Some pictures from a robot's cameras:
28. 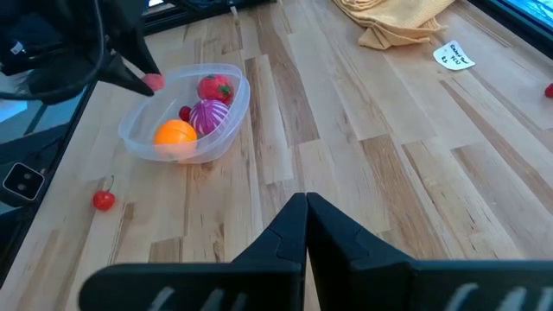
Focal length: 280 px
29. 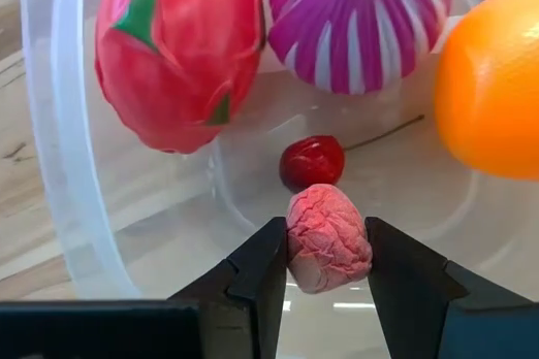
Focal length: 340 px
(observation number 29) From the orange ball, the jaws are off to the left as seen in the photo.
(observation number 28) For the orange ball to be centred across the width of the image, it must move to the right.
